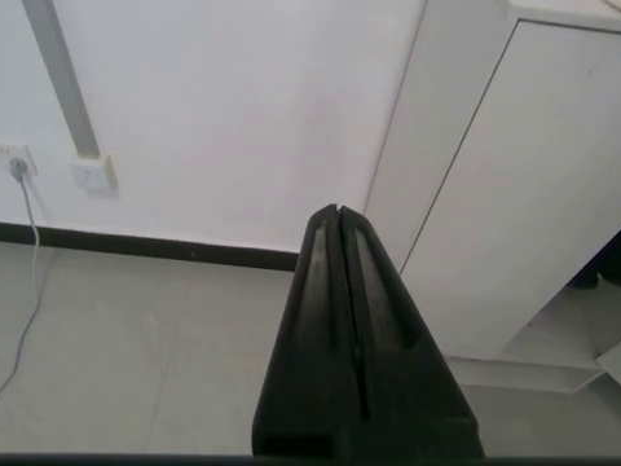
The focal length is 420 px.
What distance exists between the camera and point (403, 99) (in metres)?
0.711

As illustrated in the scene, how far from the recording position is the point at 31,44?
686 mm

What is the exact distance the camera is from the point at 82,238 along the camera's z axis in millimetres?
1006

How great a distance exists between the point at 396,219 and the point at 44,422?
0.775m

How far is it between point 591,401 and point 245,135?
102.1cm

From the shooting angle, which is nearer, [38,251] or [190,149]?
[190,149]

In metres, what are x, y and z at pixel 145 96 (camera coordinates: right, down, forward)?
(-0.300, -0.247, 0.754)

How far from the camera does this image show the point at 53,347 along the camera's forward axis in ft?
2.908

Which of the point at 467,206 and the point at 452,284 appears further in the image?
the point at 452,284

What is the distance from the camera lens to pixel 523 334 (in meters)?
0.908

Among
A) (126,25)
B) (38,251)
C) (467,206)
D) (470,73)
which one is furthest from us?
(38,251)

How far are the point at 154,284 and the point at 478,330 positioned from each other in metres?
0.733

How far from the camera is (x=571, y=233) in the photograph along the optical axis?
587mm

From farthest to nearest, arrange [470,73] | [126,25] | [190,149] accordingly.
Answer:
[190,149] > [126,25] > [470,73]

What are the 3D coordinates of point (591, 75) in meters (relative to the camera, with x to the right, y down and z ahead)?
(0.279, -0.156, 0.421)

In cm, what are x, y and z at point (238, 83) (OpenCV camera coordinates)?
(-12.9, -26.3, 74.0)

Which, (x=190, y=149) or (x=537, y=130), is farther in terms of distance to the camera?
(x=190, y=149)

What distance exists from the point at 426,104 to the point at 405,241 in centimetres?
19.8

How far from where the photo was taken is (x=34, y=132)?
80.5 centimetres

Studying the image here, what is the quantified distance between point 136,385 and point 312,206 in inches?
21.02

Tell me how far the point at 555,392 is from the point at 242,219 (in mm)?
858

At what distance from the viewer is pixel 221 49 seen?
69.9 centimetres

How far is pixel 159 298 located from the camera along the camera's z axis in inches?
39.08
